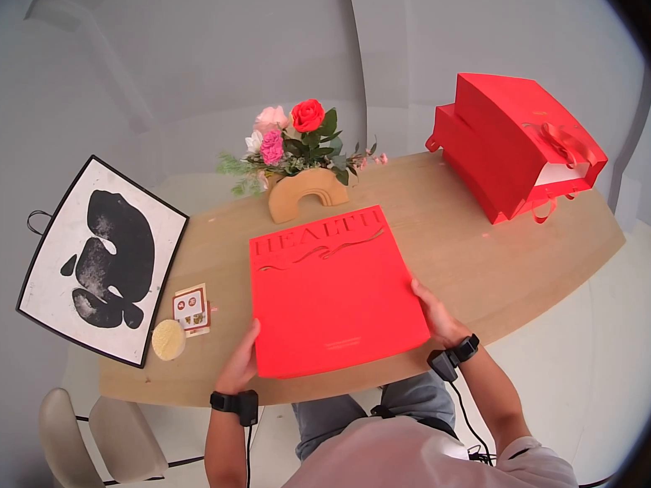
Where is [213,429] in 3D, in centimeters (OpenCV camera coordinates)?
(-19.0, 33.5, 33.8)

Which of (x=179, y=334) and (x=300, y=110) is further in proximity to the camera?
(x=179, y=334)

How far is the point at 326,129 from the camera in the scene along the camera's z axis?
0.427 metres

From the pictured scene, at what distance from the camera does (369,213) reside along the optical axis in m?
0.526

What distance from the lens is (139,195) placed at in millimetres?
597

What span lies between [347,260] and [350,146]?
1103 millimetres

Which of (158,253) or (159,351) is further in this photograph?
(158,253)

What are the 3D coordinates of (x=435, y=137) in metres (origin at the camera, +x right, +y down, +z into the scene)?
(0.320, -0.299, 0.636)

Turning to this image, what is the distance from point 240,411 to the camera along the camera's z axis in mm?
362

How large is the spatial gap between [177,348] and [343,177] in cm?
58.4

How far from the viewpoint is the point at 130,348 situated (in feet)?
1.565

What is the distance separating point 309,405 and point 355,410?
12.7cm

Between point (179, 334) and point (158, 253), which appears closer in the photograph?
point (179, 334)

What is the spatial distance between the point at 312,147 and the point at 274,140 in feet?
0.277

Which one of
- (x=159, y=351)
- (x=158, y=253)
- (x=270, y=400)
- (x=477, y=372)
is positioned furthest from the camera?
(x=158, y=253)

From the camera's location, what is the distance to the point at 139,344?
502mm

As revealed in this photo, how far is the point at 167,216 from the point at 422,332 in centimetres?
72.8

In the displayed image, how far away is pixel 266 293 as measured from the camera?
461 millimetres

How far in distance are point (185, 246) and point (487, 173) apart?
0.847 m

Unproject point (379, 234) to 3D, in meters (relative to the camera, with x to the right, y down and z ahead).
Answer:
(0.105, -0.018, 0.496)

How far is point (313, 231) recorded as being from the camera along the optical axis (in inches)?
20.52

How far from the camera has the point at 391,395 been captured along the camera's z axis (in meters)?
0.603

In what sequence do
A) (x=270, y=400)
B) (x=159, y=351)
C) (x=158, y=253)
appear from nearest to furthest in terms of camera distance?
(x=270, y=400), (x=159, y=351), (x=158, y=253)
